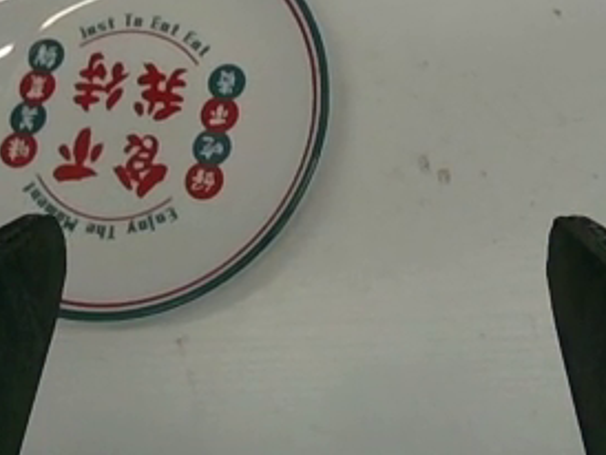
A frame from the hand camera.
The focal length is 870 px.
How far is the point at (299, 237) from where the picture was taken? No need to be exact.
402 mm

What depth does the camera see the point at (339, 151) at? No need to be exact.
406 mm

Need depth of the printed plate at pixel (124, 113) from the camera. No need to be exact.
415 mm

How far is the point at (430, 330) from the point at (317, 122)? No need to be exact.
106 mm

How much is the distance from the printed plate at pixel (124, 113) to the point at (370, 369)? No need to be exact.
166 mm

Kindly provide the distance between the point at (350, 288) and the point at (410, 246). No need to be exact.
33 mm

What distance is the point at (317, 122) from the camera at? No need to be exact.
397 mm

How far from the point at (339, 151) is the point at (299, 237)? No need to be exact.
45 mm

